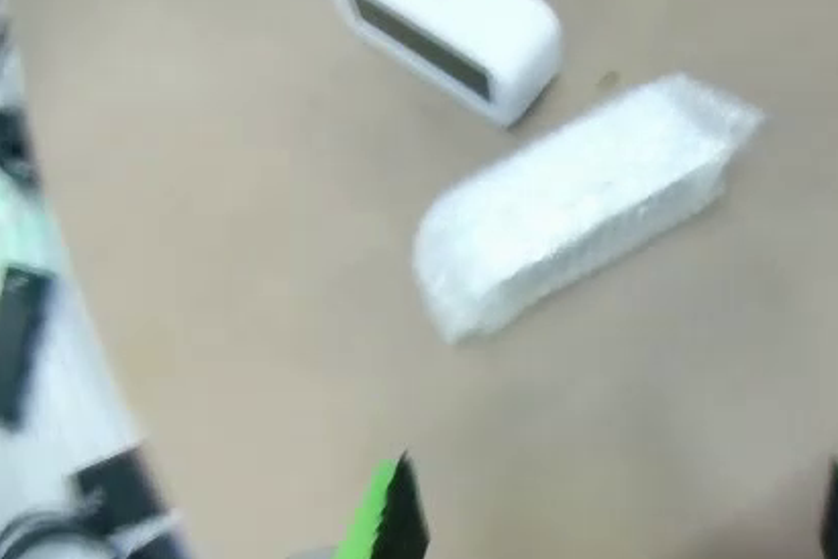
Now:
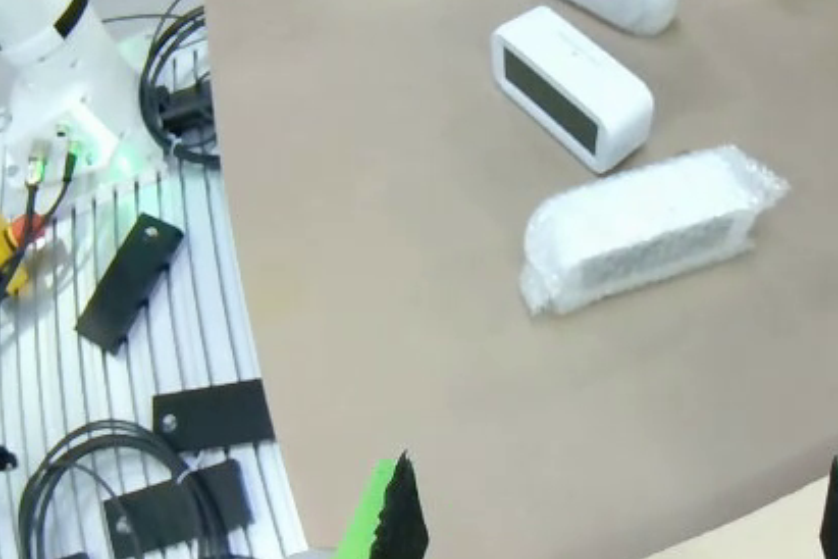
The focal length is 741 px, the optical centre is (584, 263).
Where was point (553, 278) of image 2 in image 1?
[465, 308]
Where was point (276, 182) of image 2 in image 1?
[115, 220]
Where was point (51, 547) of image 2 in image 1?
out of view
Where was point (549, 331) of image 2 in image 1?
[477, 354]
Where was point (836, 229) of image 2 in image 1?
[822, 147]
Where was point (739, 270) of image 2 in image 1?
[706, 226]
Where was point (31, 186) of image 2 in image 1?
out of view
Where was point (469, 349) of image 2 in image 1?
[382, 398]
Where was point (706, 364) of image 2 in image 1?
[683, 362]
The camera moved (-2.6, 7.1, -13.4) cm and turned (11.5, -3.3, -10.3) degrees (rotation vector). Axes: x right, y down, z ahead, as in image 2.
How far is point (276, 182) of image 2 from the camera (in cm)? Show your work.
Same point in image 1: (115, 220)
Lens distortion: too large to triangulate
Depth by eye ≈ 56.6 cm
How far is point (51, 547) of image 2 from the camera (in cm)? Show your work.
Same point in image 1: out of view, so can't triangulate
Depth by eye ≈ 54.5 cm
